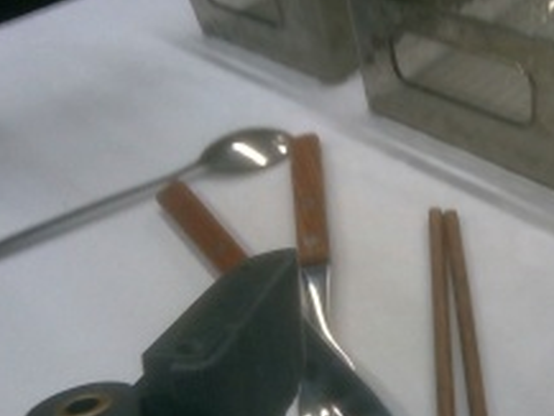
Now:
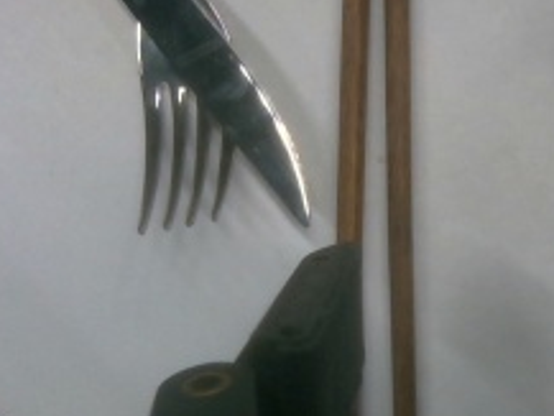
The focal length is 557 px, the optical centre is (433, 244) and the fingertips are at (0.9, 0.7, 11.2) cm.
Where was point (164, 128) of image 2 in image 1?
out of view
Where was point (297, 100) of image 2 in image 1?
out of view
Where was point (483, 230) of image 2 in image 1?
out of view
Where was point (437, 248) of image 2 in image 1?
out of view
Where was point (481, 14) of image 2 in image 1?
[526, 351]
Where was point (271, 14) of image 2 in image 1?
[388, 363]
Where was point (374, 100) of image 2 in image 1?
[460, 412]
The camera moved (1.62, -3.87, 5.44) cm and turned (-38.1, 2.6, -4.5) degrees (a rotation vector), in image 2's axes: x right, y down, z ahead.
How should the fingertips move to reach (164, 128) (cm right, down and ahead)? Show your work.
In image 1: out of view, so can't triangulate
Estimated depth ~ 13.8 cm
Right of the camera = (x - centre x) * depth / focal length = (164 - 433) * 13.8 / 557 = -6.7 cm
Down from the camera = (y - centre y) * depth / focal length = (128 - 244) * 13.8 / 557 = -2.9 cm
From the fingertips = (right, down, depth) - fingertips = (-6.7, -2.9, 13.8) - (0.9, 0.7, 11.2) = (-7.6, -3.6, 2.6) cm
Is that point where the fingertips would close? no
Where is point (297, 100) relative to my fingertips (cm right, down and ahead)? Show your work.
In image 1: out of view, so can't triangulate
Estimated depth ~ 14.0 cm
Right of the camera = (x - centre x) * depth / focal length = (297 - 433) * 14.0 / 557 = -3.4 cm
Down from the camera = (y - centre y) * depth / focal length = (100 - 244) * 14.0 / 557 = -3.6 cm
From the fingertips = (right, down, depth) - fingertips = (-3.4, -3.6, 14.0) - (0.9, 0.7, 11.2) = (-4.3, -4.3, 2.8) cm
Is that point where the fingertips would close? no
